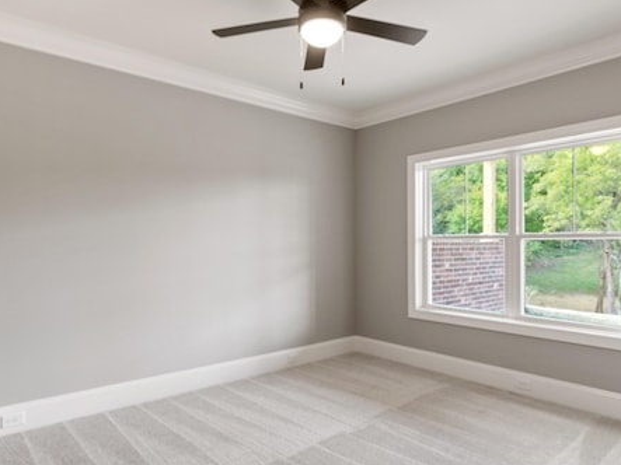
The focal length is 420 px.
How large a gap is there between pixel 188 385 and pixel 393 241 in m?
2.66

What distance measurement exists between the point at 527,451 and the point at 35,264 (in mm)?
3553

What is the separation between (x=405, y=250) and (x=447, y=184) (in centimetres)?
82

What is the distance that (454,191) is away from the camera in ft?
14.8

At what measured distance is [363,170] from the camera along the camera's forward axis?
17.0ft

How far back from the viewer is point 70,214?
10.2 ft

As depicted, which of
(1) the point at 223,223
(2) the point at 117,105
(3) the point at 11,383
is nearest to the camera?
(3) the point at 11,383

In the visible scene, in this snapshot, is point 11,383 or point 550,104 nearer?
point 11,383

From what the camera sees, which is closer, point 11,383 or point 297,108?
point 11,383

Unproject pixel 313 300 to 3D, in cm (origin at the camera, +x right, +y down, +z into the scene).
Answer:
(2, 77, 475)

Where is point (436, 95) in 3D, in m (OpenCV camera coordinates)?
(1.25, -1.36, 4.38)

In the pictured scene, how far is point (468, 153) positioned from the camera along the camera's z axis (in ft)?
13.8

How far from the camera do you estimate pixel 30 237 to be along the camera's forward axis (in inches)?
115

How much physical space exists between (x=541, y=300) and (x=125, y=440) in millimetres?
3562

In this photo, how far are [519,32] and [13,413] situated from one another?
4.50 metres

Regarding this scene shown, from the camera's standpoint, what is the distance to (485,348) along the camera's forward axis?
4.04 metres

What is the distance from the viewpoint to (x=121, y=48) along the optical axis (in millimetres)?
3313

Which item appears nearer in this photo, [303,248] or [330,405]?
[330,405]

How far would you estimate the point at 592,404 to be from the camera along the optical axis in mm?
3351

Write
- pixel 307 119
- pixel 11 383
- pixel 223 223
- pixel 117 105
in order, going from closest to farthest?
pixel 11 383 < pixel 117 105 < pixel 223 223 < pixel 307 119

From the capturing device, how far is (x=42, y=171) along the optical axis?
3.00 metres

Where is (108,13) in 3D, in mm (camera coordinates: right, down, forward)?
(-1357, -1465, 2834)

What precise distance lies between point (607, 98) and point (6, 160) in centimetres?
443
